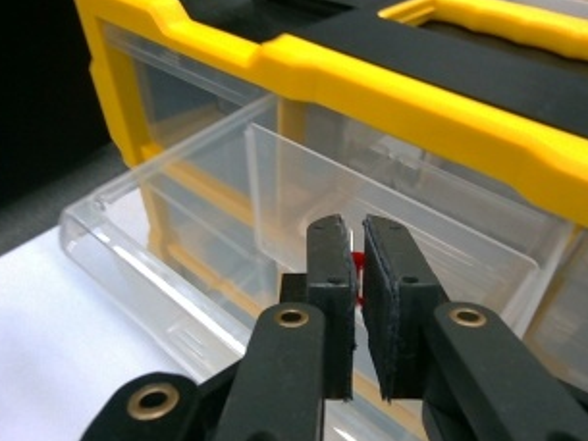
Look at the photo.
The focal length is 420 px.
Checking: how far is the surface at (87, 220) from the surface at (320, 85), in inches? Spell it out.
Four inches
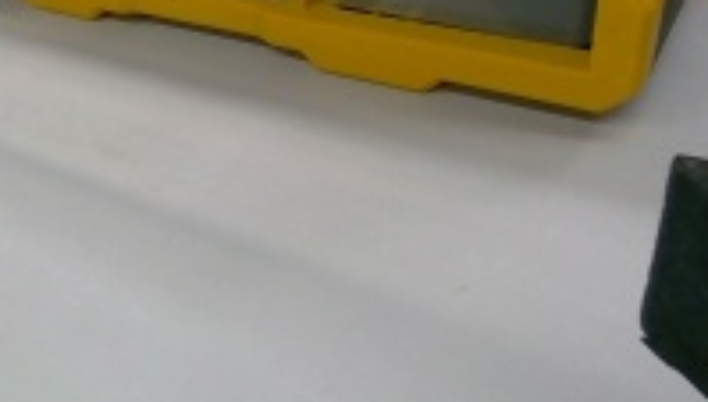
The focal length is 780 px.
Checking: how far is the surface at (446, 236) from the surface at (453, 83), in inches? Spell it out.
Four inches
